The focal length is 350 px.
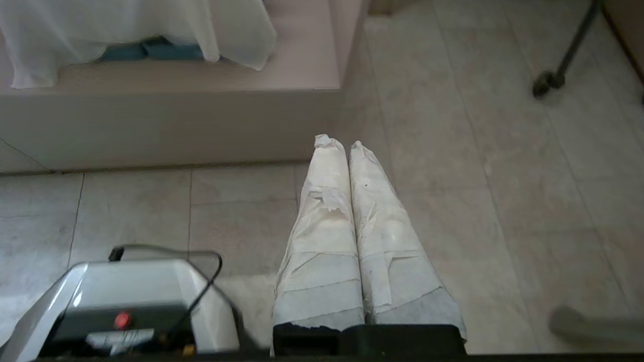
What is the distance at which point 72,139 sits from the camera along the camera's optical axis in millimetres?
893

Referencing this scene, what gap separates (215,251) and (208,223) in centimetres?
9.1

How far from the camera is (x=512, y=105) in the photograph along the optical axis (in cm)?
135.4

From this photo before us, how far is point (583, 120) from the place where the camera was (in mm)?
1367

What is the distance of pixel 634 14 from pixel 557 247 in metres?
1.111

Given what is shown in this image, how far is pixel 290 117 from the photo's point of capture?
898 mm

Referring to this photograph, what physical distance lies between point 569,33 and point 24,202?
2.130 metres

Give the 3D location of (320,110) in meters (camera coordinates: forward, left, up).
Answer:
(0.876, 0.003, 0.177)

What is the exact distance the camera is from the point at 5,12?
630 millimetres

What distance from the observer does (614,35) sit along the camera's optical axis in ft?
5.022

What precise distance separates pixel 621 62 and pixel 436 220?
1.139 meters

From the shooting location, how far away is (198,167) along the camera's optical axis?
112.3 cm

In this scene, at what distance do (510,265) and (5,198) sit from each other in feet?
5.171

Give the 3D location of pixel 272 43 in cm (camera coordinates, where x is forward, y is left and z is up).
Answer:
(77.8, 11.1, 30.7)

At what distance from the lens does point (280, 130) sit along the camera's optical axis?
37.54 inches

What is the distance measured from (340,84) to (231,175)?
510 millimetres

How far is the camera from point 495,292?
109.9 centimetres

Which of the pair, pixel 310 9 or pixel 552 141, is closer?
pixel 310 9

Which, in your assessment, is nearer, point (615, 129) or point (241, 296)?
point (241, 296)

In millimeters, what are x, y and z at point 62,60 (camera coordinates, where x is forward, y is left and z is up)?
(727, 550, 256)

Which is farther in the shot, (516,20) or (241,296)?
(516,20)
